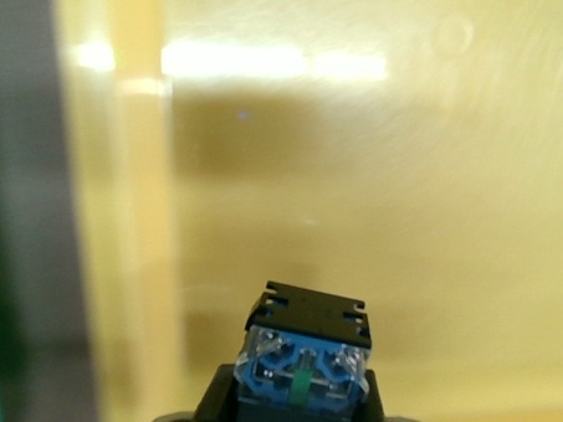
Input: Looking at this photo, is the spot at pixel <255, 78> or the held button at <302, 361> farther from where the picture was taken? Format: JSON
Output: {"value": "spot at pixel <255, 78>"}
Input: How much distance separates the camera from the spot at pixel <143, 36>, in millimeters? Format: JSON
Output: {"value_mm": 175}
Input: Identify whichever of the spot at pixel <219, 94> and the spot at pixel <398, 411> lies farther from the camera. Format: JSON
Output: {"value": "spot at pixel <398, 411>"}
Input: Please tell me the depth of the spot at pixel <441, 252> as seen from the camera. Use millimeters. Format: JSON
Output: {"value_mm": 201}
